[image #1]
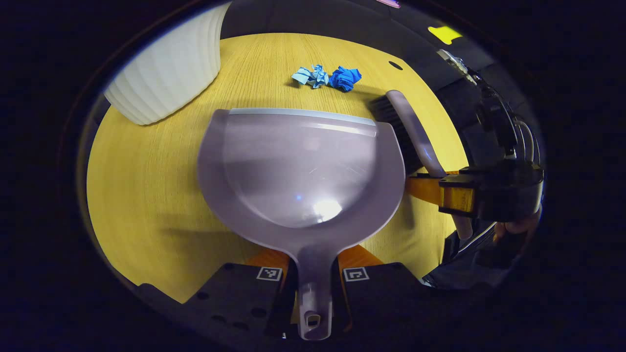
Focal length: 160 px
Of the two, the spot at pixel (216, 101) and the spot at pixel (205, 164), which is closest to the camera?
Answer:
spot at pixel (205, 164)
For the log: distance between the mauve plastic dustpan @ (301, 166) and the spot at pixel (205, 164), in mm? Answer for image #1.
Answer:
99
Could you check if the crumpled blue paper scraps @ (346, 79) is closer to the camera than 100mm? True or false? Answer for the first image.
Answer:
False.
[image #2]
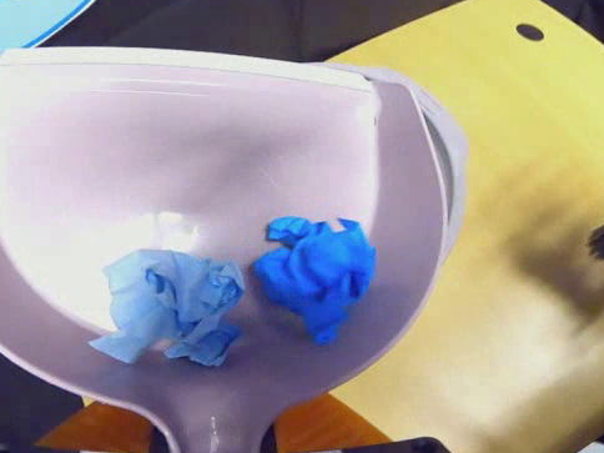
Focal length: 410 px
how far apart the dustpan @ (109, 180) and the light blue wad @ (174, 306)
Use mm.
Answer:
64
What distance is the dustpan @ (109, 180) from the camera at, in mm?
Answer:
146
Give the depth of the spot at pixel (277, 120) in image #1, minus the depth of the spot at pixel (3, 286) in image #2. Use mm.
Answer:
50
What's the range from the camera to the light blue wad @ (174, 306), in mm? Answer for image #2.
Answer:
144
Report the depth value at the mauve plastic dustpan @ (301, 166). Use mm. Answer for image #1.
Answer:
166
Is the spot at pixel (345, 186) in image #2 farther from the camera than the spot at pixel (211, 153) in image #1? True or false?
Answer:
True.
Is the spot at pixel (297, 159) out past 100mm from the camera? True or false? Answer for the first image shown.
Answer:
True.
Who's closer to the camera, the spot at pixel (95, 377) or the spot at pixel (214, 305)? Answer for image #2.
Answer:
spot at pixel (95, 377)
